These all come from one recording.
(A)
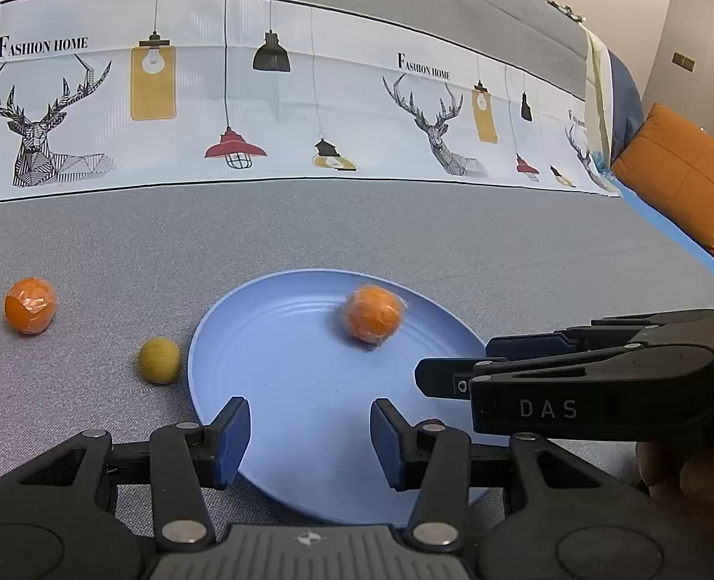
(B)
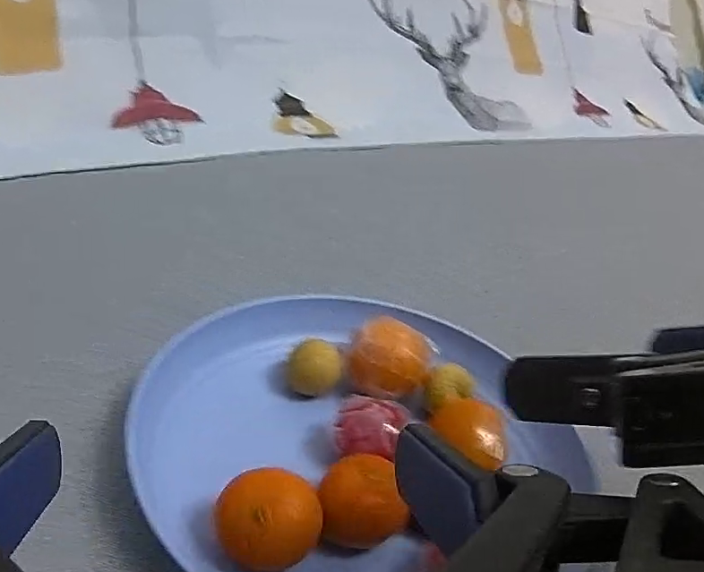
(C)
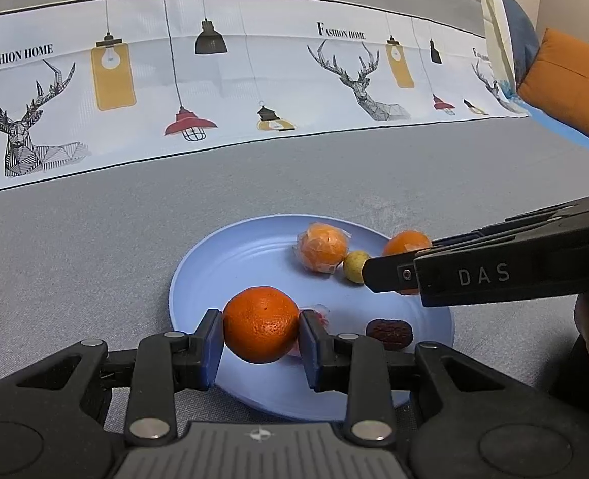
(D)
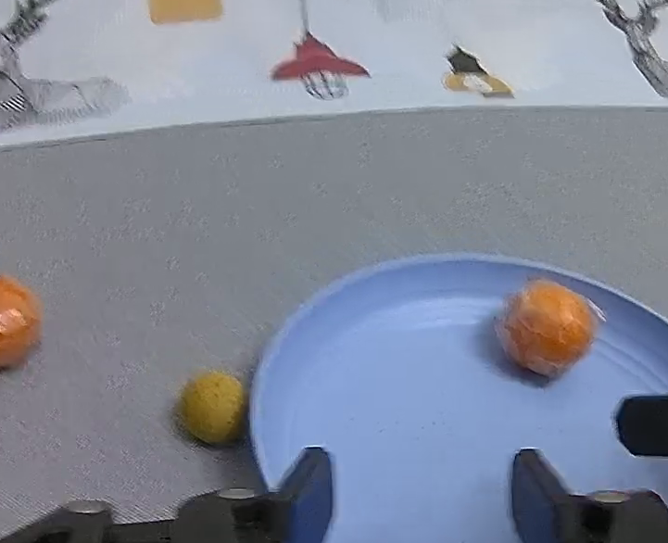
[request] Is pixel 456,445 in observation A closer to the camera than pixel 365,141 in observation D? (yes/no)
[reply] yes
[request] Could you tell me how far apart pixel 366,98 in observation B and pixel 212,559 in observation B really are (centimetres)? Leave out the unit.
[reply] 53.7
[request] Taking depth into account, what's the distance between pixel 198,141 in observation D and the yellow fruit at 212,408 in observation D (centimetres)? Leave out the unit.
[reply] 25.3
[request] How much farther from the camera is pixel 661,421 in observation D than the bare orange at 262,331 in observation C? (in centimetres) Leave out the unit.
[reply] 3.4
